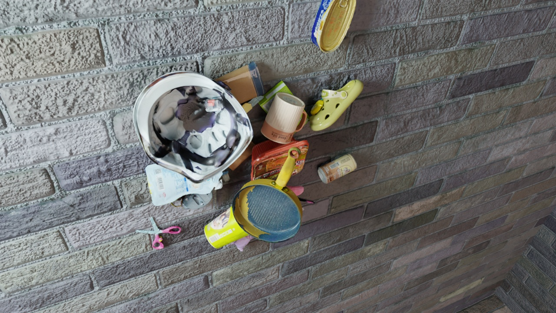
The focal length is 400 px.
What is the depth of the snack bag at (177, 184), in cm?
102.7
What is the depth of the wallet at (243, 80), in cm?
96.1
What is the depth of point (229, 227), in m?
1.152
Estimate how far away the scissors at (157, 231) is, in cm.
115.7
